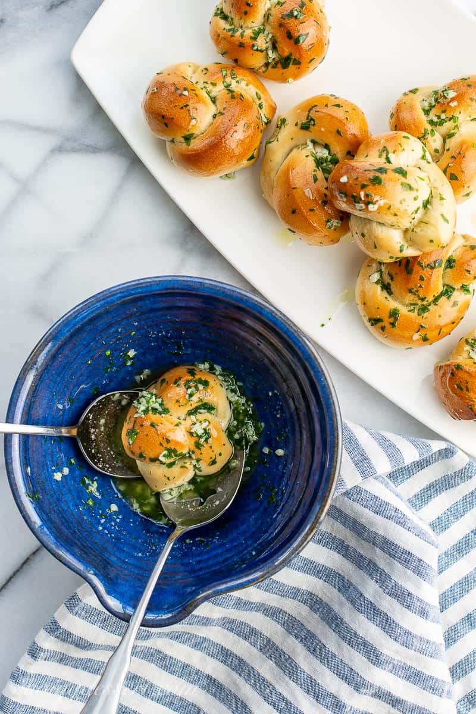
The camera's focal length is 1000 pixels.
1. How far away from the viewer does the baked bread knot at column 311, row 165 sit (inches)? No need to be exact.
About 19in.
